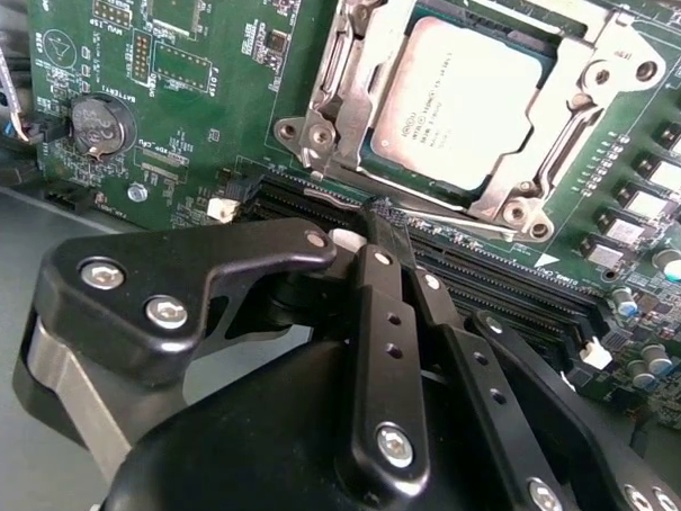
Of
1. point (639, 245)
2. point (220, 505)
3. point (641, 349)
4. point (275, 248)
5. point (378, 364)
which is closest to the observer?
point (220, 505)

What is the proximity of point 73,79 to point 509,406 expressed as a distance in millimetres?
175

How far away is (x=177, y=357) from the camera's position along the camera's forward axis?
7.1cm

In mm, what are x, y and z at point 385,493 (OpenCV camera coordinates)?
(6, 33, 61)

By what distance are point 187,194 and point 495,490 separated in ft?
0.49

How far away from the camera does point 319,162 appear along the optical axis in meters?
0.15

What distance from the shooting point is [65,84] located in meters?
0.16

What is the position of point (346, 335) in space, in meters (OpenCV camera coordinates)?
(0.001, 0.018, 0.098)

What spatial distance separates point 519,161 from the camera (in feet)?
0.45

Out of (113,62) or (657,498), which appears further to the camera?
(113,62)

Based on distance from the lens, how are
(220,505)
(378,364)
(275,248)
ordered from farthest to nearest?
(275,248) → (378,364) → (220,505)

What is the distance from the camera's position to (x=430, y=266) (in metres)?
0.17

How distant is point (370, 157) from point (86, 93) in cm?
10.7

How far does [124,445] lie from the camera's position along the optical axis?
63mm

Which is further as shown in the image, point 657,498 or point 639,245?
point 639,245

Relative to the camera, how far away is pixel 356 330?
90 millimetres

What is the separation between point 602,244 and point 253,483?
13.8 cm

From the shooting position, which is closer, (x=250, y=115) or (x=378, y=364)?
(x=378, y=364)

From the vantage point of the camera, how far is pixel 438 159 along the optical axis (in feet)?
0.46

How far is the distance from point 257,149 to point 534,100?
92 mm

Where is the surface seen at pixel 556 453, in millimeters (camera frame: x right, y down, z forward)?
(47, 43, 96)

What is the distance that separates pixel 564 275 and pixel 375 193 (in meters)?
0.08

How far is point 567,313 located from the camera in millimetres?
168
